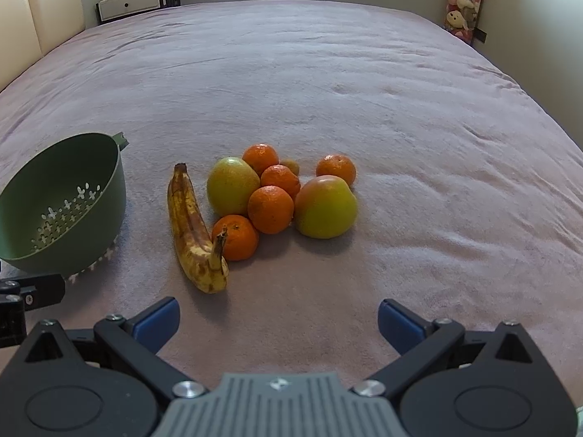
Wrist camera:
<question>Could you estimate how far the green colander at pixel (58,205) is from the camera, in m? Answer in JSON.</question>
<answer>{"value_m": 0.352}</answer>
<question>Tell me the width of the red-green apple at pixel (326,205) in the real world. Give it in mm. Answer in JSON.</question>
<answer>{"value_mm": 63}</answer>
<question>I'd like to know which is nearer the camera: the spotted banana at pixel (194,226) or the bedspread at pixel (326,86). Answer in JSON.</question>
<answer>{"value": "spotted banana"}</answer>
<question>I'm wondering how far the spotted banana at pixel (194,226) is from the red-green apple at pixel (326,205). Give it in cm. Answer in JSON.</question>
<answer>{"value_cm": 13.0}</answer>
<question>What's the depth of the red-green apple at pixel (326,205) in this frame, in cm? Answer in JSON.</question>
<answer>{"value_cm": 29.1}</answer>
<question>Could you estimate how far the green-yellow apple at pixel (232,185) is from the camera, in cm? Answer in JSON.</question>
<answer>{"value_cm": 31.2}</answer>
